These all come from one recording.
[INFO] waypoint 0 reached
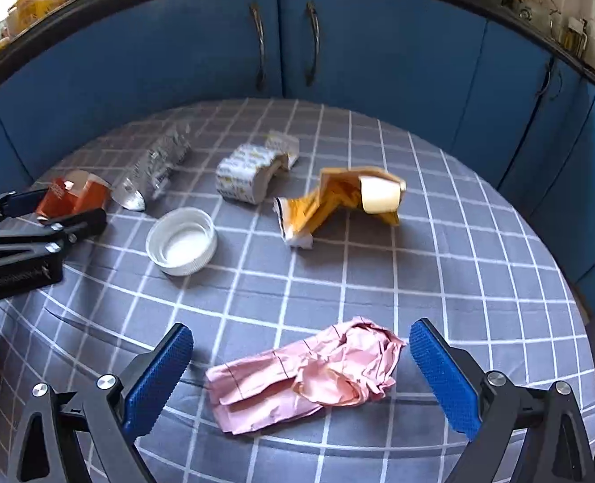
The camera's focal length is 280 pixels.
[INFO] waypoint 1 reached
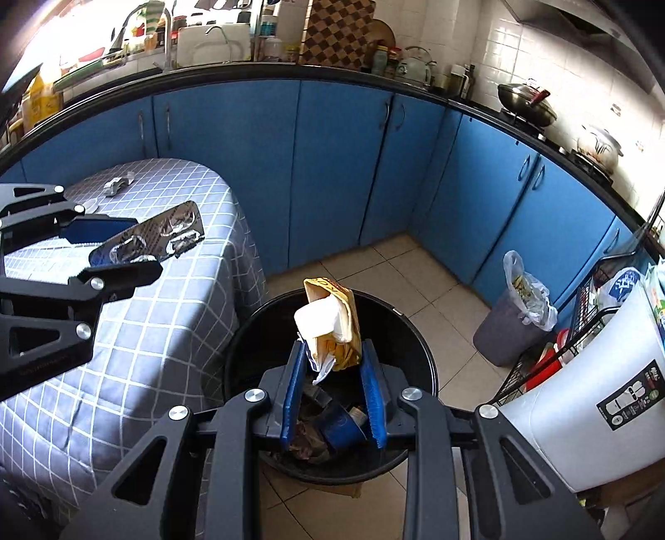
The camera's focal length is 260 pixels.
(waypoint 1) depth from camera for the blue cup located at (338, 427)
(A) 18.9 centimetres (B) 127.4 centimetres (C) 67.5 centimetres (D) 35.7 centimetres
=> (D) 35.7 centimetres
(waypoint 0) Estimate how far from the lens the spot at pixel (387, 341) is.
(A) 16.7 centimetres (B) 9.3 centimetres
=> (B) 9.3 centimetres
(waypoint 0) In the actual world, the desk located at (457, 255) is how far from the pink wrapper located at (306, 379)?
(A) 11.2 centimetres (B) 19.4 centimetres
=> (A) 11.2 centimetres
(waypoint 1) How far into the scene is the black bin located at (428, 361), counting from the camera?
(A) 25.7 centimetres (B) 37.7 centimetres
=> (A) 25.7 centimetres
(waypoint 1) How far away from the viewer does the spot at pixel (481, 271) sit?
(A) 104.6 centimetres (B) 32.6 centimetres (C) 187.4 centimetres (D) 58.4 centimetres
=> (A) 104.6 centimetres
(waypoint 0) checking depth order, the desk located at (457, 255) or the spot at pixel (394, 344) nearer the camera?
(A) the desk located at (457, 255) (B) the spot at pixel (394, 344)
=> (B) the spot at pixel (394, 344)
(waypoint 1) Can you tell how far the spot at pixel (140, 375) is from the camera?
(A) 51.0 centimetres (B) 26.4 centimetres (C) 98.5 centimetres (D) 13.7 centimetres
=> (D) 13.7 centimetres
